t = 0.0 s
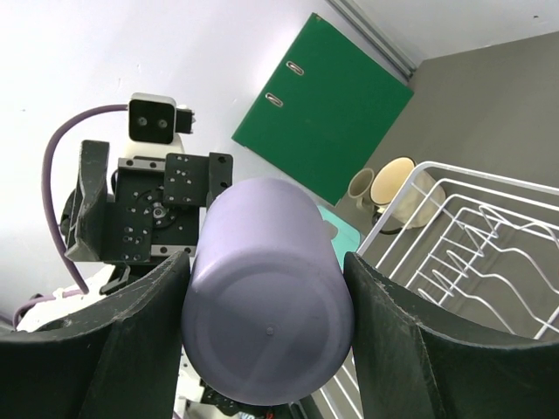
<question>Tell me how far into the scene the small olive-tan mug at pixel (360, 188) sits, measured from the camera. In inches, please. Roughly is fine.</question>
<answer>26</answer>
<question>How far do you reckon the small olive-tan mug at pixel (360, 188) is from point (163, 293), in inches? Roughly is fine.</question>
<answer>24</answer>
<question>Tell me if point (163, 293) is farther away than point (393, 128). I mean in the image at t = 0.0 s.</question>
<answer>no</answer>
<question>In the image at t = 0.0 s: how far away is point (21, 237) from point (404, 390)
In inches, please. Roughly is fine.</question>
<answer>35</answer>
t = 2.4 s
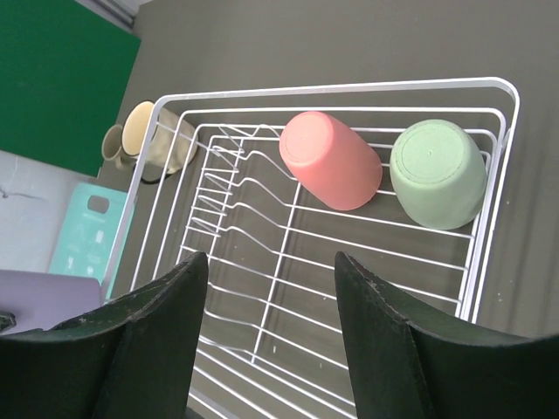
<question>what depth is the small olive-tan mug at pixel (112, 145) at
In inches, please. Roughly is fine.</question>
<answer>24</answer>
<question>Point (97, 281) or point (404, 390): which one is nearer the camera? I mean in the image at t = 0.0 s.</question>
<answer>point (404, 390)</answer>
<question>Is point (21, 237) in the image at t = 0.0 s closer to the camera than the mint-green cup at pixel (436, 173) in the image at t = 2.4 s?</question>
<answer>no</answer>
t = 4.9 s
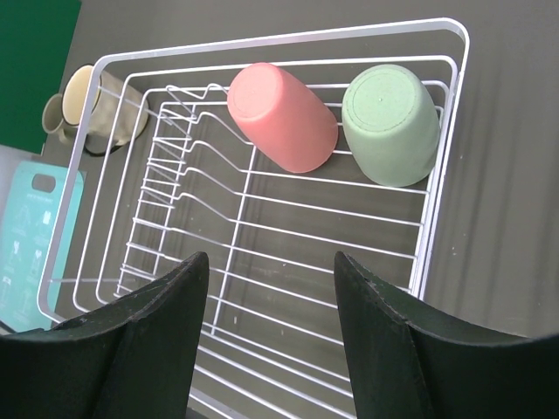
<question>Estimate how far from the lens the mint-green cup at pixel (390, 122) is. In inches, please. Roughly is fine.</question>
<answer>9</answer>
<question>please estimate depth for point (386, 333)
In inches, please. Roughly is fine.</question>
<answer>3</answer>
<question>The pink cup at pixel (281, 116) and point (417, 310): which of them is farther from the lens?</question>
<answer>pink cup at pixel (281, 116)</answer>
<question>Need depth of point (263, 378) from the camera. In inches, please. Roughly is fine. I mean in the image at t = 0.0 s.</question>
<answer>5</answer>
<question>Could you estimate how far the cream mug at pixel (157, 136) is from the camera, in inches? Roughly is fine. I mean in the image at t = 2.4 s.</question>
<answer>19</answer>
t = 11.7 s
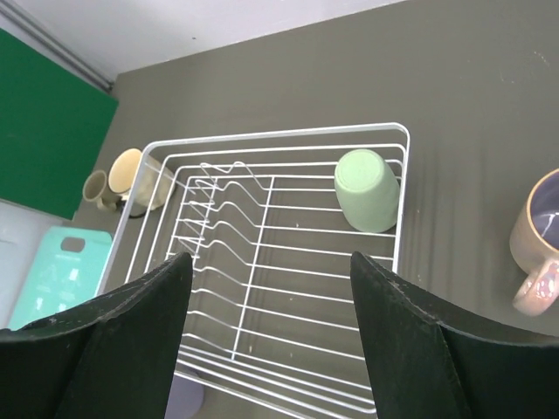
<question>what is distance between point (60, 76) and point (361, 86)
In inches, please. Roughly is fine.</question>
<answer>25</answer>
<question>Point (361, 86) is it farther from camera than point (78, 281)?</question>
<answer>no</answer>
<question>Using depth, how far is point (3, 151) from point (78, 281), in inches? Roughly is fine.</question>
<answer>11</answer>
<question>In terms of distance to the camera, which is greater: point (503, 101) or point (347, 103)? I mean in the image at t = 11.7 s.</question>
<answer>point (347, 103)</answer>
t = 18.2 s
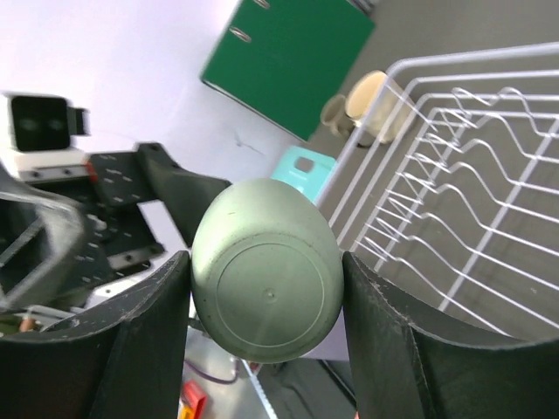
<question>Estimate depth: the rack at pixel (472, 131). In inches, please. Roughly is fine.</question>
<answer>18</answer>
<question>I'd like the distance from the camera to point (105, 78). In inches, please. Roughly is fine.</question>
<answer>28</answer>
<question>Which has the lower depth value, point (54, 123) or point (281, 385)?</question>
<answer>point (54, 123)</answer>
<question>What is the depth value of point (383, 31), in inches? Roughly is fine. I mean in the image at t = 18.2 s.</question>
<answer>29</answer>
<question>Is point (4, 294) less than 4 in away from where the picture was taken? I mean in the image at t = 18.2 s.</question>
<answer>no</answer>
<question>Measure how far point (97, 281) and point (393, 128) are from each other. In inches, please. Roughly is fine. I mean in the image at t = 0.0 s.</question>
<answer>26</answer>
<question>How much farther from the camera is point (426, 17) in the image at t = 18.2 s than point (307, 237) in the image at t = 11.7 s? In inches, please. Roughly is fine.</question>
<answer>6</answer>
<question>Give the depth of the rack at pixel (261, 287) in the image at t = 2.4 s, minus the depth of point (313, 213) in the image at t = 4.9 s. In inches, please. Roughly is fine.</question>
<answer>3</answer>
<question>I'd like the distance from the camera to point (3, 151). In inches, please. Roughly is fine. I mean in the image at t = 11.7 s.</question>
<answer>26</answer>
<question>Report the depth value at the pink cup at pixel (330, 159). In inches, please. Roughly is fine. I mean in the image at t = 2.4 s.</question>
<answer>11</answer>
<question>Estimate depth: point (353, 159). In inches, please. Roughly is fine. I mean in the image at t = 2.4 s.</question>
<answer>12</answer>
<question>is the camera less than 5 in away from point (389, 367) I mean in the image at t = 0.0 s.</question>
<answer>yes</answer>
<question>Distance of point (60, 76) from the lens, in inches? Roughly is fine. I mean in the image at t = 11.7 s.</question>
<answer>29</answer>
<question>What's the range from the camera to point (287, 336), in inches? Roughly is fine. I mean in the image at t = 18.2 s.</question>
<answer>5</answer>
